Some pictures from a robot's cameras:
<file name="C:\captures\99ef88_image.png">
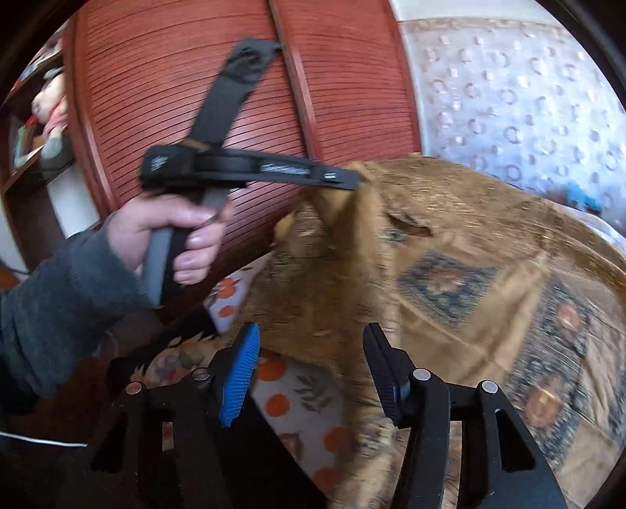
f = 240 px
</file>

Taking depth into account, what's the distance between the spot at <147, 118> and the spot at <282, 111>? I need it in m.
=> Approximately 0.450 meters
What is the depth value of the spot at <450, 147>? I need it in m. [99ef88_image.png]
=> Approximately 1.522 meters
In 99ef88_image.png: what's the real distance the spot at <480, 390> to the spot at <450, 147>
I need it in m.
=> Approximately 2.023 meters
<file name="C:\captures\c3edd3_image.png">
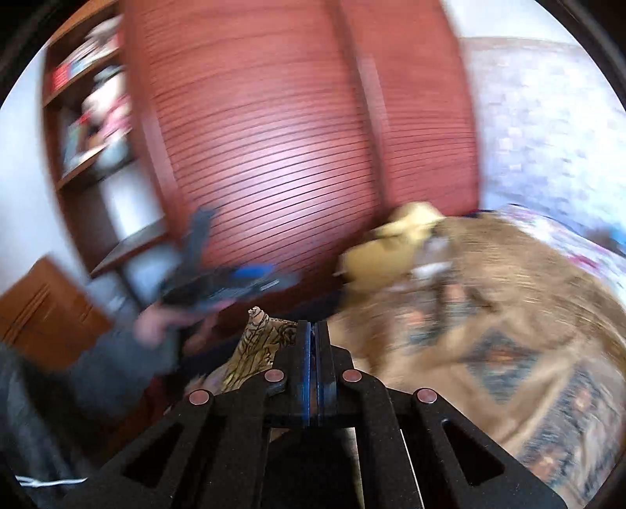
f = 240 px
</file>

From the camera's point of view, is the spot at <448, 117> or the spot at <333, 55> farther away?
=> The spot at <448, 117>
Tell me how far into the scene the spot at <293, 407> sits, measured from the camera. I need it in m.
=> Approximately 0.068 meters
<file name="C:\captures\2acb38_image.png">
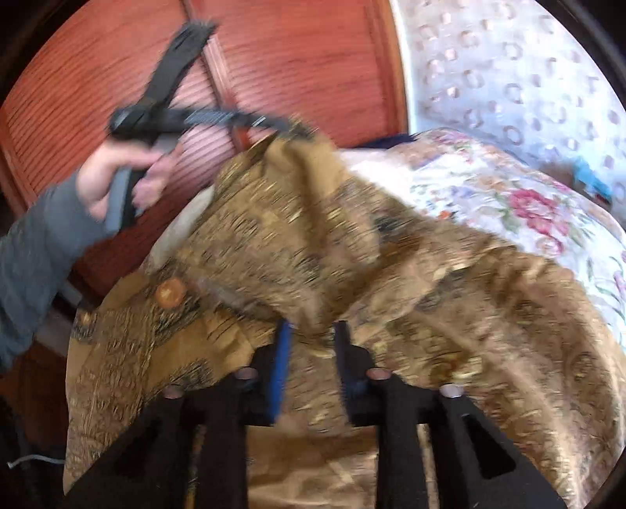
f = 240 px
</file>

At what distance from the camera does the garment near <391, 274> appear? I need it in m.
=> Approximately 0.146 meters
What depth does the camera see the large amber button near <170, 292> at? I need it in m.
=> Approximately 0.184 meters
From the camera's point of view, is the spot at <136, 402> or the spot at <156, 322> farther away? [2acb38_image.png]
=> The spot at <156, 322>
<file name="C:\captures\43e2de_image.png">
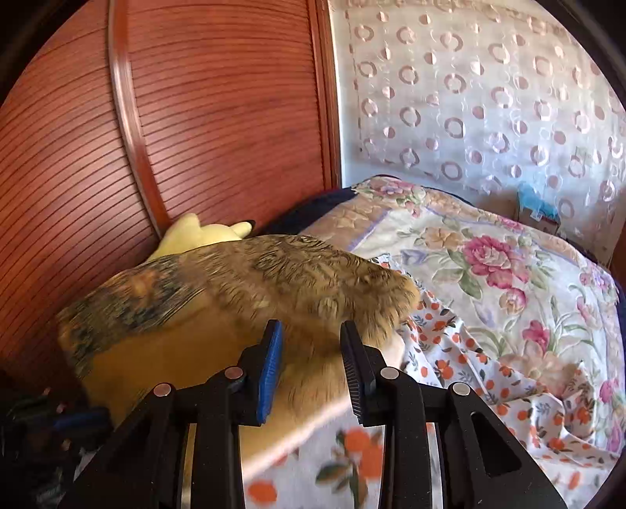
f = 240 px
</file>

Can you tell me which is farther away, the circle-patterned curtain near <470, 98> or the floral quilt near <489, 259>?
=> The circle-patterned curtain
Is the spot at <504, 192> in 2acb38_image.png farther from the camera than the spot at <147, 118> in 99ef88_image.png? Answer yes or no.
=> Yes
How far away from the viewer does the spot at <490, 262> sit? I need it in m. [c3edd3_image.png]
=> Approximately 0.345 meters
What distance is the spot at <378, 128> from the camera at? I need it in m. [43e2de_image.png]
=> Approximately 1.453 meters
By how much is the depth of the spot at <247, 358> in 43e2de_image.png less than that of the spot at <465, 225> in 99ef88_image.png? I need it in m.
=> 0.236 meters
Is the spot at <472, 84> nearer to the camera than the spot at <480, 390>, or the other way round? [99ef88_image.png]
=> The spot at <480, 390>
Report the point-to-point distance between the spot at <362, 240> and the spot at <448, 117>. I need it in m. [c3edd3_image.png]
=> Approximately 0.736 meters
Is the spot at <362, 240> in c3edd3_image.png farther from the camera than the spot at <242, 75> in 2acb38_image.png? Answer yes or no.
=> Yes
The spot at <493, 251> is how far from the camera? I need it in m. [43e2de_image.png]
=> Approximately 0.598 meters
